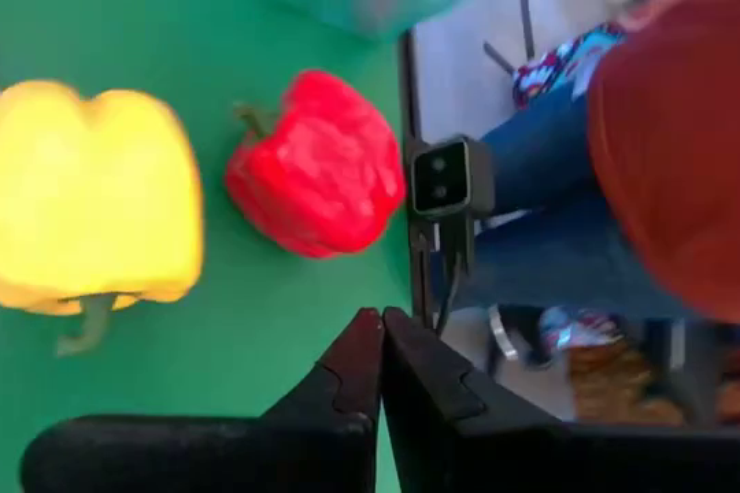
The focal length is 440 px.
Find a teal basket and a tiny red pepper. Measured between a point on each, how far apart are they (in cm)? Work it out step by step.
Teal basket: pixel (377, 19), depth ≈ 28.3 cm
Tiny red pepper: pixel (315, 182), depth ≈ 19.2 cm
Difference across the image ≈ 12.5 cm
Depth difference = 28.3 − 19.2 = 9.1 cm
Distance = √(difference across the image² + depth difference²) = √(12.5² + 9.1²) = 15.5 cm
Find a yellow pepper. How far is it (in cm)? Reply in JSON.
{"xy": [81, 186], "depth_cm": 13.3}
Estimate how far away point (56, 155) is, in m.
0.131
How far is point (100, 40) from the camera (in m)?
0.211
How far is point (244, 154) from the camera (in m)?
0.205
